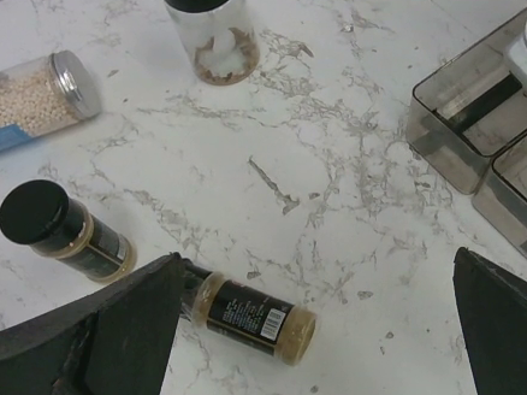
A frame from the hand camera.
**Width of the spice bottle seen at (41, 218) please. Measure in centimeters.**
3.6 centimeters

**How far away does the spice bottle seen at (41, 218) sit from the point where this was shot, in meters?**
0.273 meters

